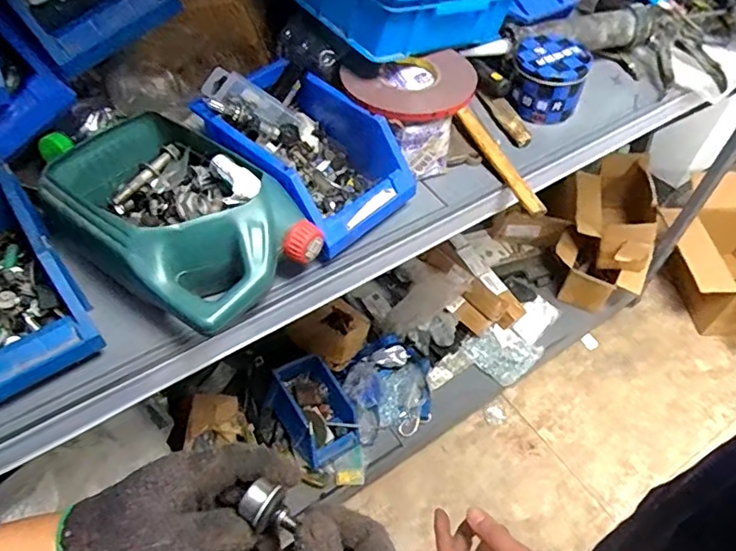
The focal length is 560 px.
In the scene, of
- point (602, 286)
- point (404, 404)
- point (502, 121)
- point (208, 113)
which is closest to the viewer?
point (208, 113)

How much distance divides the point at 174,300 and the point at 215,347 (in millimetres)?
113

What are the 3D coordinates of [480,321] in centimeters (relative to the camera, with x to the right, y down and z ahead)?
(31.4, 12.9, 155.2)

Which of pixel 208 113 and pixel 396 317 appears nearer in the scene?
pixel 208 113

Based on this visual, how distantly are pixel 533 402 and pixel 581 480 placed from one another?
24.0cm

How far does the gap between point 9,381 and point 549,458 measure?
1.358 meters

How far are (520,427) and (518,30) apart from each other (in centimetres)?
110.3

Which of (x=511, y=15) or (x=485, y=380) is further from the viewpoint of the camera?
(x=485, y=380)

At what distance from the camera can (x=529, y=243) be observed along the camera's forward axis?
1.750 m

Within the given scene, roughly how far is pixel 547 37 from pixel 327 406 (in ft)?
3.175

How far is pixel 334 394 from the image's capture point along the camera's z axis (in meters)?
1.411

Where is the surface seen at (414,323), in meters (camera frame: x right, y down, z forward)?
(0.126, 0.130, 1.512)

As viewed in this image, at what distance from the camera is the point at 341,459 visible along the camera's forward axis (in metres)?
1.385

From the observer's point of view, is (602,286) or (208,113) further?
(602,286)

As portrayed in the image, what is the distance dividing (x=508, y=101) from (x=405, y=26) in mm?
254

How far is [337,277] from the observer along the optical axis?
0.686m

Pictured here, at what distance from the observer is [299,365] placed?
4.722ft

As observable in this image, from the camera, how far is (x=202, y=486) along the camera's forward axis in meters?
0.382

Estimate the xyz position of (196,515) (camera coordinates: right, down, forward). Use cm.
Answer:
(-11.6, 16.3, 37.7)

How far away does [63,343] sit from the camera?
0.550 metres

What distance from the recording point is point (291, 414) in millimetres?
1422

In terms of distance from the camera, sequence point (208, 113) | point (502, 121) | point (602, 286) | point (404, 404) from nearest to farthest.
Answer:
1. point (208, 113)
2. point (502, 121)
3. point (404, 404)
4. point (602, 286)

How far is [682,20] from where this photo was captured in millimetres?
930
